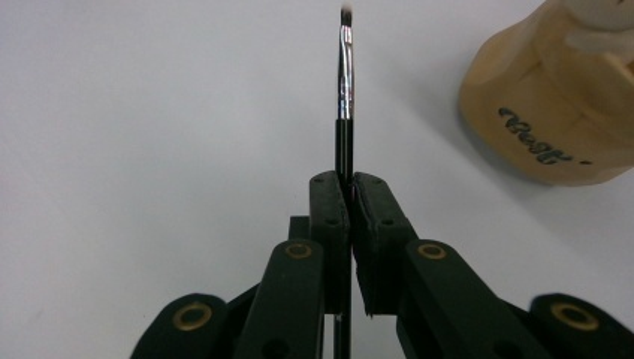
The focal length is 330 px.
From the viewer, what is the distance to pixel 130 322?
15.6cm

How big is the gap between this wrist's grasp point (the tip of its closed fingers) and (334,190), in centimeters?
2.2

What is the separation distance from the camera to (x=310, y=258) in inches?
2.68

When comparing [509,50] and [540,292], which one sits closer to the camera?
[509,50]

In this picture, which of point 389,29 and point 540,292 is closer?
point 540,292

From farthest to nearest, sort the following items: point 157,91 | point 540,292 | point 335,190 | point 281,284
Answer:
1. point 157,91
2. point 540,292
3. point 335,190
4. point 281,284

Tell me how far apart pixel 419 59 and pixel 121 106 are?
0.167 metres

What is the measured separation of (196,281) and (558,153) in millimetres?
171

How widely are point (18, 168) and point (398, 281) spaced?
205 millimetres

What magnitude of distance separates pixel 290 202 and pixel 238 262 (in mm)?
39

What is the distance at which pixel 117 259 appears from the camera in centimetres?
16.2

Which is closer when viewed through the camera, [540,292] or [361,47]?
[540,292]

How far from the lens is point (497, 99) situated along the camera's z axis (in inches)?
5.50

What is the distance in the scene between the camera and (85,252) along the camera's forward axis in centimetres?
16.3

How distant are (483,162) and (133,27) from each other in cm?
21.0

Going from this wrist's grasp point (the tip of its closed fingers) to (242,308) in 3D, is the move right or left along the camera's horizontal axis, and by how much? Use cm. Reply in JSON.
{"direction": "left", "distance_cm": 2.3}

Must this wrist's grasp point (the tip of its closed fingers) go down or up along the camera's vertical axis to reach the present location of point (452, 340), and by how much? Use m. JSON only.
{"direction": "down", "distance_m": 0.018}

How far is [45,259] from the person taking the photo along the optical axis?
16.3 cm

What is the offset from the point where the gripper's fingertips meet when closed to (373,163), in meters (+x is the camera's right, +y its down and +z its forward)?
(0.021, -0.014, 0.057)

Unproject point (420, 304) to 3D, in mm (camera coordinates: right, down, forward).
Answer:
(20, 23, 60)

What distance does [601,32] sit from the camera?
0.300ft

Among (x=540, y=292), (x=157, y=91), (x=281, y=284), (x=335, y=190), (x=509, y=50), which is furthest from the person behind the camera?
(x=157, y=91)

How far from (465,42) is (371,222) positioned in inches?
6.04

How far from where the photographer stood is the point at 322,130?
17.3 cm

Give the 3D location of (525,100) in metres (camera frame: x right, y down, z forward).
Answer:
(0.083, -0.031, 0.127)

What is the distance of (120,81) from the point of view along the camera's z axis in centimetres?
18.1

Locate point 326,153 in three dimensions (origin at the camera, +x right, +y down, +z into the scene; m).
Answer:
(0.005, -0.013, 0.171)
